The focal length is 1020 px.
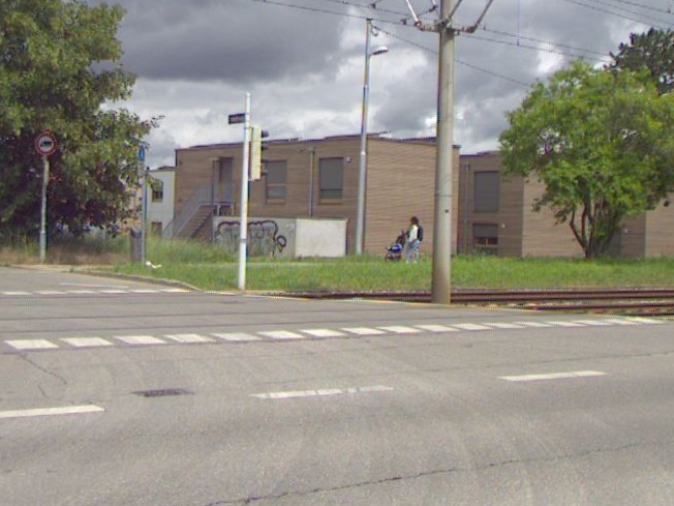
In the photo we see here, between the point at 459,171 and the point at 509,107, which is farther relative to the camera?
the point at 459,171

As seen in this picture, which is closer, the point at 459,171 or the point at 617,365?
the point at 617,365

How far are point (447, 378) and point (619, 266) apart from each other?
22798mm

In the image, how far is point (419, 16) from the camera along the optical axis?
20.1m

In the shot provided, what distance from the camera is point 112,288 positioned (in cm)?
1783

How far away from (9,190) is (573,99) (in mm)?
18518

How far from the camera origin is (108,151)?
2803cm

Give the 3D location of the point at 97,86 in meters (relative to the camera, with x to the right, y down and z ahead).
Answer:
(-7.60, -5.08, 31.47)

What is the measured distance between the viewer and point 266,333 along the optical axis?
1239cm

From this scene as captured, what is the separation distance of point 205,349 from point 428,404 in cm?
303

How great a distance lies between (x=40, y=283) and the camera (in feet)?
60.0

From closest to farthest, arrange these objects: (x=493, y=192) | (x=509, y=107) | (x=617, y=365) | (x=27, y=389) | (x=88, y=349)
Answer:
(x=27, y=389) < (x=88, y=349) < (x=617, y=365) < (x=509, y=107) < (x=493, y=192)

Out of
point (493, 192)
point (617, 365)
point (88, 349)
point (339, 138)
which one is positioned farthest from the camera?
point (493, 192)

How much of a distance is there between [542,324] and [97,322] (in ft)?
20.9

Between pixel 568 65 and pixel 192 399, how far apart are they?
31.3m

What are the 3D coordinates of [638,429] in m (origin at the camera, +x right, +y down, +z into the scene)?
(2.17, 1.25, 8.07)

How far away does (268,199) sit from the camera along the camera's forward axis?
54565mm

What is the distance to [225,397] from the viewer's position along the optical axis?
837 cm

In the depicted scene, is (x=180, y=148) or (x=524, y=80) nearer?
(x=524, y=80)

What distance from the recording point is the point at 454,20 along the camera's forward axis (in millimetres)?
20268

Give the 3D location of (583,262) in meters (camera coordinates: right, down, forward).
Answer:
(7.27, 0.23, 32.55)

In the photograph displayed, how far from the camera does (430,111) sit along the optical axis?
2018 centimetres

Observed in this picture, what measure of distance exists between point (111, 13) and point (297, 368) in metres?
22.4
